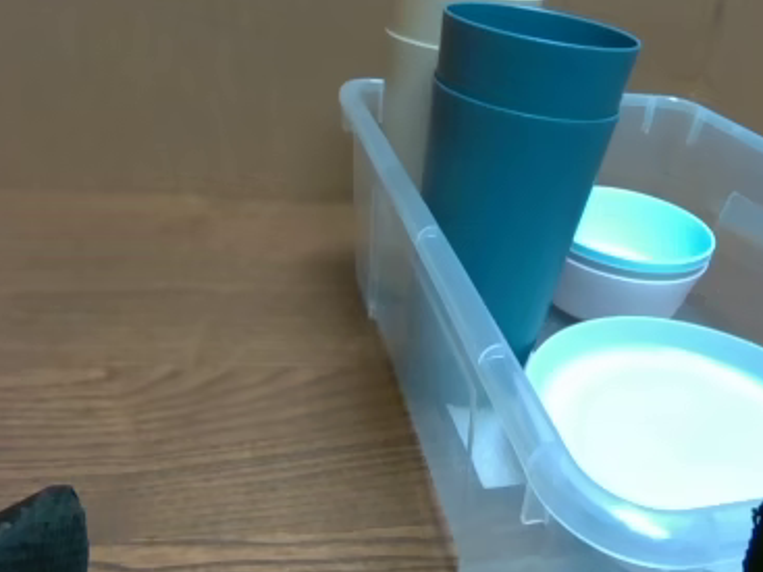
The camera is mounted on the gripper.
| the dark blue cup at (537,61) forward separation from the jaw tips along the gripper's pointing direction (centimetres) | 21.2 |
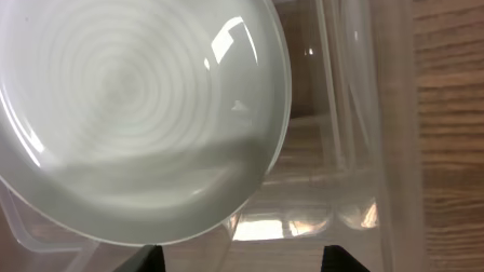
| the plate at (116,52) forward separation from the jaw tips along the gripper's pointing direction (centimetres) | 13.0 |
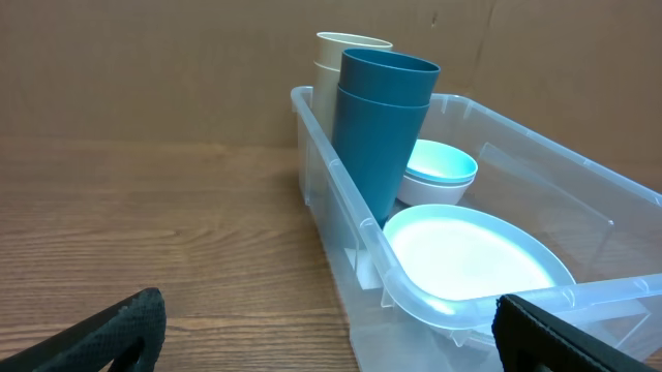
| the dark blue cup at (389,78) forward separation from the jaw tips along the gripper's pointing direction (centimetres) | 21.1 |
